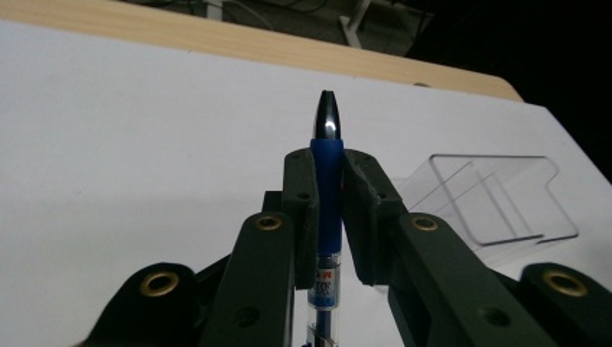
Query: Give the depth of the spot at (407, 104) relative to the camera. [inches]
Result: 16.0in
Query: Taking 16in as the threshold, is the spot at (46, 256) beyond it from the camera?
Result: nope
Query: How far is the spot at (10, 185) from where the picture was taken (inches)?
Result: 7.9in
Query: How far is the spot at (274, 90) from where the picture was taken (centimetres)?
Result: 33.7cm
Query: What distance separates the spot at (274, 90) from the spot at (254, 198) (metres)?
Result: 0.136m
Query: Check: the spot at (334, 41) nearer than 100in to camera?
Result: yep
